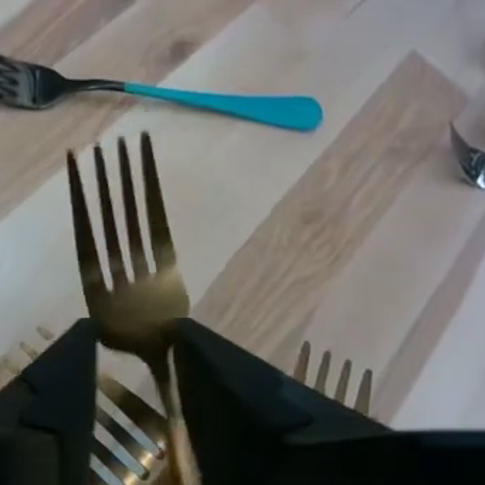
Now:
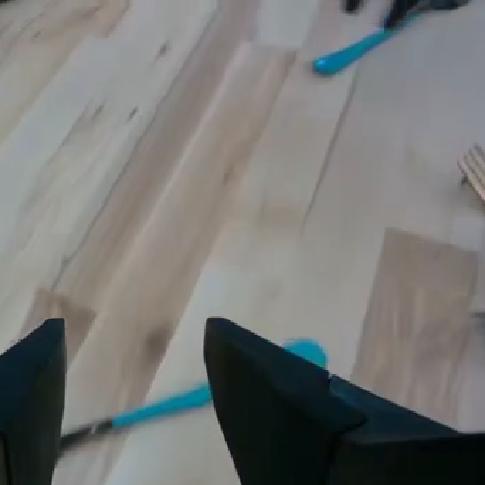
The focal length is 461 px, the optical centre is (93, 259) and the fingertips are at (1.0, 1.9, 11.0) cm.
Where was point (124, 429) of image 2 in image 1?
[133, 97]
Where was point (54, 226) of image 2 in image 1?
out of view
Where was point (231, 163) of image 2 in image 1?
out of view
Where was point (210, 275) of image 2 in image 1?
[251, 17]
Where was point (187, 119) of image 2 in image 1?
out of view
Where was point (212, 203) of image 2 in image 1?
out of view
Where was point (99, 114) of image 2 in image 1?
out of view
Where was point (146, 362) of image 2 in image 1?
[168, 60]
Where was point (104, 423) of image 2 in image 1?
[116, 85]
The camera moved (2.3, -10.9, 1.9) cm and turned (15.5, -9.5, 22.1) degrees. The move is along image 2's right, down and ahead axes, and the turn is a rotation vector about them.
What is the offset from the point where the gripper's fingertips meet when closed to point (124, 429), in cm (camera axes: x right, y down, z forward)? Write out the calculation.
In image 1: (133, 97)
Lens distortion: small
With the camera's turn undone = (133, 97) rotated by (-15.5, 9.5, -22.1) degrees = (167, 206)
Disparity in y = 206 − 429 = -223 px
Pixels from centre = 206 − 259 = -53 px
Depth = (focal length × move down − pixels from centre × move ahead) ÷ disparity = (461 × (-10.9) − (-53) × 1.9) ÷ (-223) = (-5024.9 − (-100.7)) ÷ (-223) = -4924.2 ÷ (-223) = 22.1 cm
Right of the camera = (x − centre x) × depth ÷ focal length = (124 − 93) × 22.1 ÷ 461 = 1.5 cm
Down from the camera = (y − centre y) × depth ÷ focal length = (429 − 259) × 22.1 ÷ 461 = 8.1 cm
Offset = (right, down, depth) − fingertips = (1.5, 8.1, 22.1) − (1.0, 1.9, 11.0) = (0.5, 6.2, 11.1) cm
Between the fingers? no
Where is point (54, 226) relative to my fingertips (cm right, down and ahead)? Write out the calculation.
In image 1: out of view, so can't triangulate
Estimated depth ≈ 29.9 cm
Right of the camera = (x − centre x) × depth ÷ focal length = (54 − 93) × 29.9 ÷ 461 = -2.5 cm
Down from the camera = (y − centre y) × depth ÷ focal length = (226 − 259) × 29.9 ÷ 461 = -2.1 cm
Offset = (right, down, depth) − fingertips = (-2.5, -2.1, 29.9) − (1.0, 1.9, 11.0) = (-3.5, -4.0, 18.9) cm
Between the fingers? no
